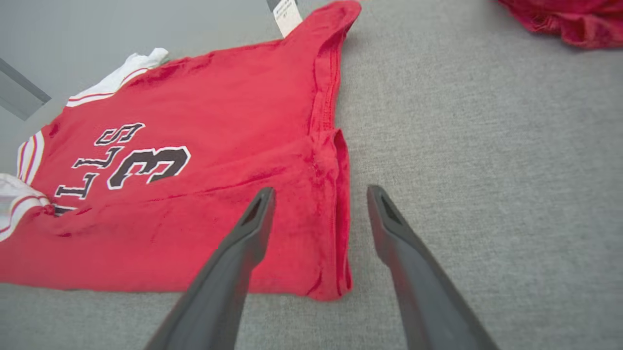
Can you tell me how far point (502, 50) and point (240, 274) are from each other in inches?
8.75

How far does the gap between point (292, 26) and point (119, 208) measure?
0.704ft

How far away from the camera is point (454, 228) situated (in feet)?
0.393

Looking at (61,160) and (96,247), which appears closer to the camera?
(96,247)

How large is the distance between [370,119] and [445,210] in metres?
0.076

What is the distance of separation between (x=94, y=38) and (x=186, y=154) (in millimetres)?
861

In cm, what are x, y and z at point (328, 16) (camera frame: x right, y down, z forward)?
(1.6, -13.8, 20.9)

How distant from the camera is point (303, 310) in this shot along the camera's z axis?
0.405 ft

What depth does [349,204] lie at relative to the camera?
141mm

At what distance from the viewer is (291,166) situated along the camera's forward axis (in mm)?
145

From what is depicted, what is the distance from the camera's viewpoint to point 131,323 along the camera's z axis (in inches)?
5.80

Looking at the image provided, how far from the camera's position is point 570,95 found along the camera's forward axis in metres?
0.136

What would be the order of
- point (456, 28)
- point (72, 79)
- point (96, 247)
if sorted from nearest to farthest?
1. point (96, 247)
2. point (456, 28)
3. point (72, 79)

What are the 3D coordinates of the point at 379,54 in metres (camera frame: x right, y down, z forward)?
(0.059, -0.102, 0.203)

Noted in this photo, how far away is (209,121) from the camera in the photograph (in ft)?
0.686

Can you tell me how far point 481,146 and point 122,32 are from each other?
0.948 metres

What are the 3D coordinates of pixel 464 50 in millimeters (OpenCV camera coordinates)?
(117, -93, 179)

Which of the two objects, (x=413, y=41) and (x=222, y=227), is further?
(x=413, y=41)

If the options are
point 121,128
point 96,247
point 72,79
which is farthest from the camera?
point 72,79

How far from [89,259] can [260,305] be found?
142 mm

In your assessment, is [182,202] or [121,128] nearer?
[182,202]

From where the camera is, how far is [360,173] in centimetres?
14.8

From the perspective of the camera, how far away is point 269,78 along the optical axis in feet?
0.712
